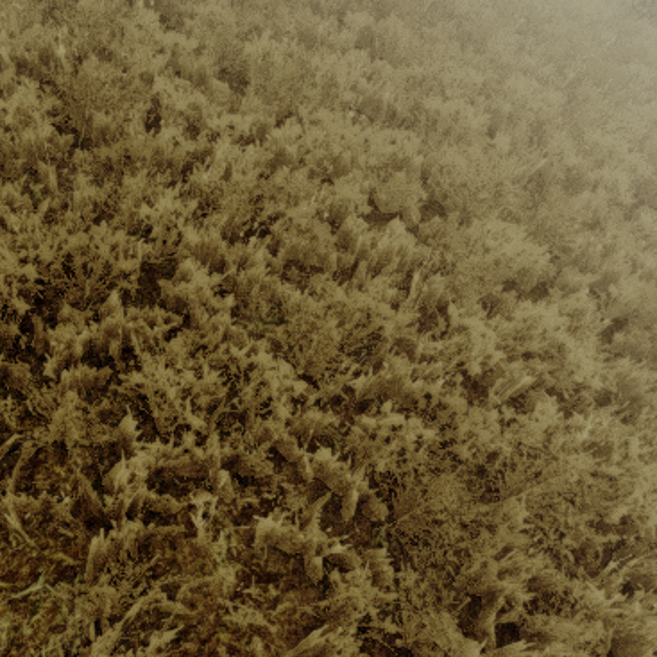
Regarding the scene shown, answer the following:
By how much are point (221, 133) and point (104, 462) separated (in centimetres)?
297

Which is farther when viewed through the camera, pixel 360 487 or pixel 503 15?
pixel 503 15

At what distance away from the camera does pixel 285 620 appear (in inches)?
125

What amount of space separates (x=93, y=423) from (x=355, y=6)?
21.7 feet

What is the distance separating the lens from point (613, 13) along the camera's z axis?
9.70 m

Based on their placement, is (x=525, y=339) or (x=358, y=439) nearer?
(x=358, y=439)

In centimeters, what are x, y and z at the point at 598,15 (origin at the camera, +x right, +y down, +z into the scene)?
(468, -547, 964)

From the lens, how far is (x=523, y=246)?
477 centimetres

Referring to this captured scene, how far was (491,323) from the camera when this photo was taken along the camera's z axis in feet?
13.3

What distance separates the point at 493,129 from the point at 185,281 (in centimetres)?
489

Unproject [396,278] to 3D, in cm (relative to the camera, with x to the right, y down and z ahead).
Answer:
(53, -42, 458)

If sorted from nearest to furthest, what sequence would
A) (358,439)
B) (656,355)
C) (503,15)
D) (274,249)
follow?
1. (358,439)
2. (274,249)
3. (656,355)
4. (503,15)

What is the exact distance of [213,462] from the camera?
3.24 meters

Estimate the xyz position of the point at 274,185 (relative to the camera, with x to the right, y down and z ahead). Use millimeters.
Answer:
(-433, -1149, 4411)

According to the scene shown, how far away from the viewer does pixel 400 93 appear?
20.4ft

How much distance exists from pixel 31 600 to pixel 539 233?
16.2ft

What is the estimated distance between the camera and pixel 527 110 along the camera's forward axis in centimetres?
737

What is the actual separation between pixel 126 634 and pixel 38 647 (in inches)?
15.2

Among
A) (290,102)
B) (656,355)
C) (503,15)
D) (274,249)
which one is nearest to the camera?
(274,249)

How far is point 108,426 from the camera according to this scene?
10.8ft

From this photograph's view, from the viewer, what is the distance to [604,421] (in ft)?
14.1

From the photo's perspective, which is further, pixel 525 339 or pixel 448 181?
pixel 448 181

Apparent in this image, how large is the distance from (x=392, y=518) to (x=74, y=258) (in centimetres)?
255
